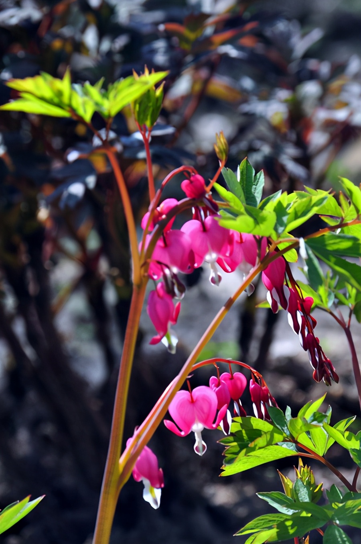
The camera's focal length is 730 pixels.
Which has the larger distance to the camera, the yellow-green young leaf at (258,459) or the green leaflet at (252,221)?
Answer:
the yellow-green young leaf
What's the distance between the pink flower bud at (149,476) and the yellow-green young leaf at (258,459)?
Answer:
roughly 4.7 cm
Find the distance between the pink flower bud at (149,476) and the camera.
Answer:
roughly 28.9 cm
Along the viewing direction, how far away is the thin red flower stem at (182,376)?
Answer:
roughly 28.1 cm
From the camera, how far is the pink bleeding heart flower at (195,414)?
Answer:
roughly 29.6 cm
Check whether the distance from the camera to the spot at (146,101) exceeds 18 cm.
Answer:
yep
